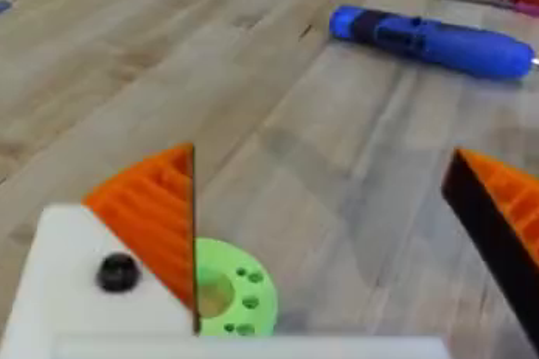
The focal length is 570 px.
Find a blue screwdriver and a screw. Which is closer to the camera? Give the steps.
Blue screwdriver: at (483, 53), depth ≈ 57.0 cm
Screw: at (118, 275), depth ≈ 10.9 cm
Compare the depths: 10.9 < 57.0
Closer to the camera: screw
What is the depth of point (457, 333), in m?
0.338
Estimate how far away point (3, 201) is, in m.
0.416
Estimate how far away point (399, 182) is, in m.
0.451
